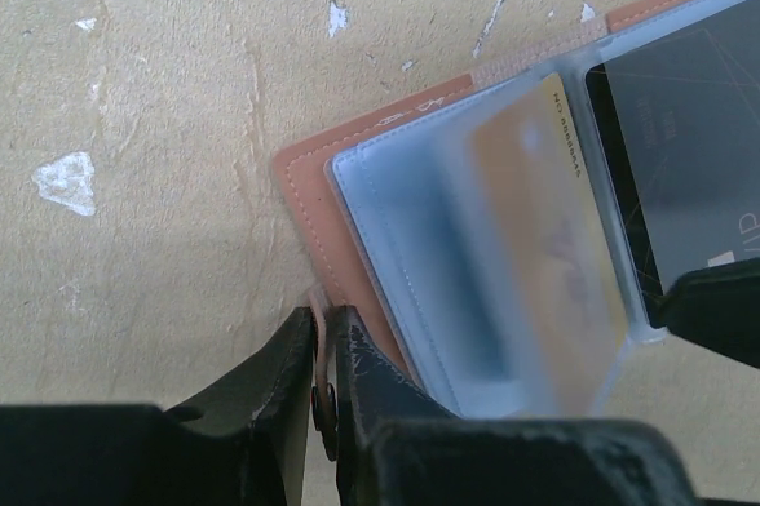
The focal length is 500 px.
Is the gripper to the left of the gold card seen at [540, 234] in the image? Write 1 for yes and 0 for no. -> 1
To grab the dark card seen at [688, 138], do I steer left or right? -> right
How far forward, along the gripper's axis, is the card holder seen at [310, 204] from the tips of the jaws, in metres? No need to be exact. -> 0.02
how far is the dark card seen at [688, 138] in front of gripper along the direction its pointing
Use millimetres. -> 34
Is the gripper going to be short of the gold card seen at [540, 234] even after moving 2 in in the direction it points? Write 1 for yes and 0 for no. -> 0
